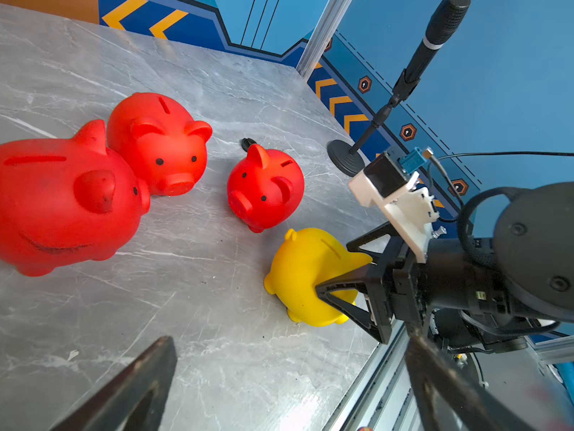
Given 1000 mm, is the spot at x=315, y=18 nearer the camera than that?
yes
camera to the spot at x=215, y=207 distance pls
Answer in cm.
36.1 cm
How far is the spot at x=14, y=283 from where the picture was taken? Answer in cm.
21.9 cm
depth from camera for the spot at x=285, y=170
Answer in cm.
32.3 cm
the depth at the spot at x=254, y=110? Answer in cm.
55.4 cm
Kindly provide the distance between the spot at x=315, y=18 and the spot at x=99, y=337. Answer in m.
0.896 m
